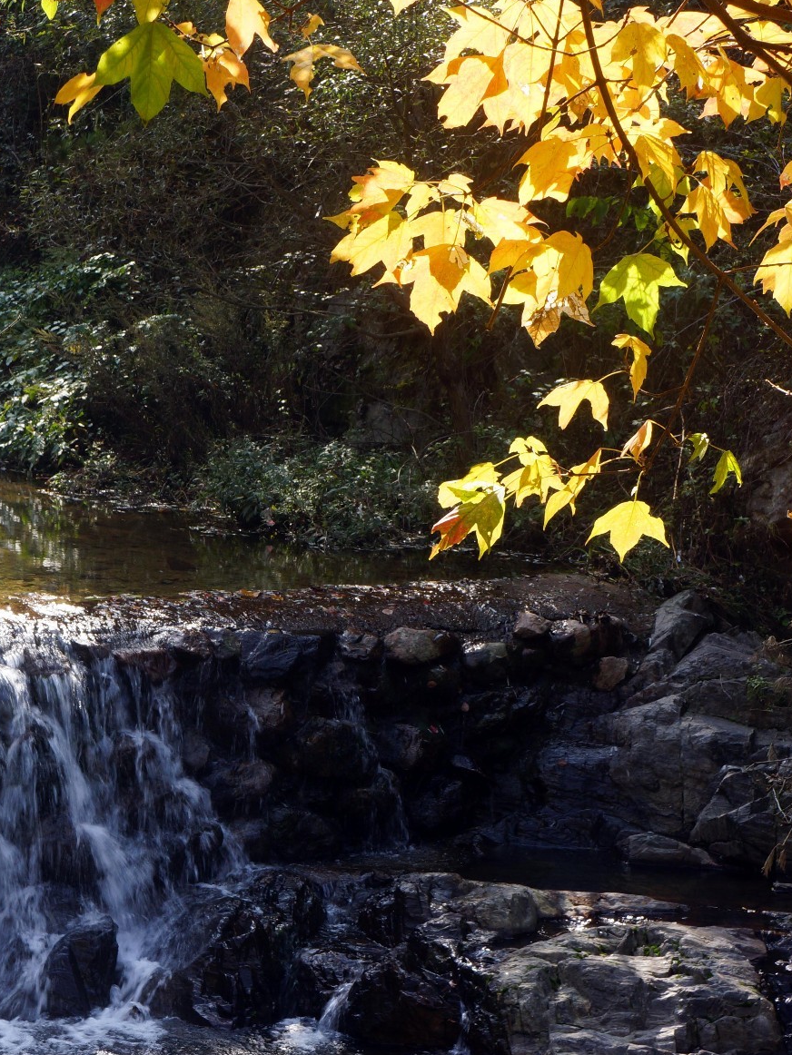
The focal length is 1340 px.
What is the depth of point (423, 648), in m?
7.332
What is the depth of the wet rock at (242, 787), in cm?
680.9
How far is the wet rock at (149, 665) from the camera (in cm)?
694.1
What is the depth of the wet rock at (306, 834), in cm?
673.4
